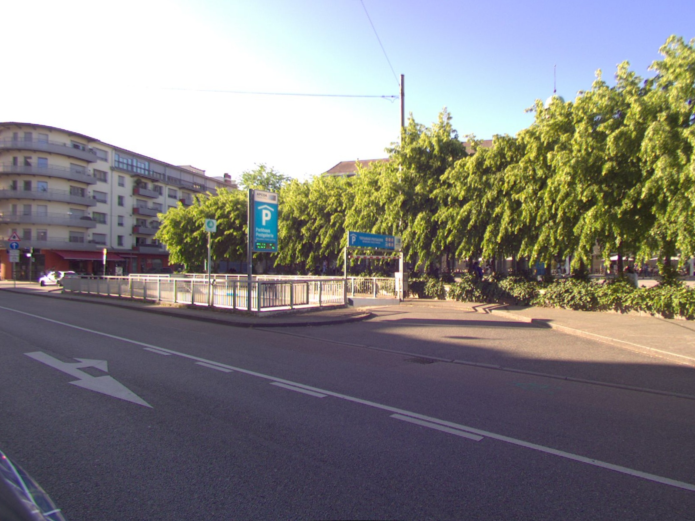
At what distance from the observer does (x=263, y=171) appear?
174 ft

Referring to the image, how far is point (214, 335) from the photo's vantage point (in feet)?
34.7

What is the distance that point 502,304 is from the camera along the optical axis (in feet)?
55.7

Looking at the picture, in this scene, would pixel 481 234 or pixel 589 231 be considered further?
pixel 481 234

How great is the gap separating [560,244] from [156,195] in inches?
2598

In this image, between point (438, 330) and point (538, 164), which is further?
point (538, 164)

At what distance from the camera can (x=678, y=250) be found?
11689mm

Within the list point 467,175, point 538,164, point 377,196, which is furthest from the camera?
point 377,196

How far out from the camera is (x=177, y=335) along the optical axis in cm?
1051

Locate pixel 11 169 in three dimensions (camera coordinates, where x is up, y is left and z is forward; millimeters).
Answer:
(10306, 38881, 51342)

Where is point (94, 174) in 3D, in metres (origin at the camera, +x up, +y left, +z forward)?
(11.35, 34.11, 59.57)

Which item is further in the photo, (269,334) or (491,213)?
(491,213)

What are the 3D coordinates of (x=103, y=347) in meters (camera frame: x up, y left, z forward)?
(-1.63, 4.68, 8.48)

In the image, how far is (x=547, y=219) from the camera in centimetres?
1445

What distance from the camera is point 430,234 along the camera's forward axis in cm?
1945

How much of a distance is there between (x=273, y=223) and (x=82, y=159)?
52643 mm

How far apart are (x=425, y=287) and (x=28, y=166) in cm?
5889

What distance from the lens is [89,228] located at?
56910 millimetres

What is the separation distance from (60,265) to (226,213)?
112 feet

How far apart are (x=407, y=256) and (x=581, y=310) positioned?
27.7 feet

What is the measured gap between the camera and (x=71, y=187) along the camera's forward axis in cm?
5591

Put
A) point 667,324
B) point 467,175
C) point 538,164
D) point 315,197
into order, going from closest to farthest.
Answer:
point 667,324
point 538,164
point 467,175
point 315,197

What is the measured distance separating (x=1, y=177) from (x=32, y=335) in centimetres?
5480
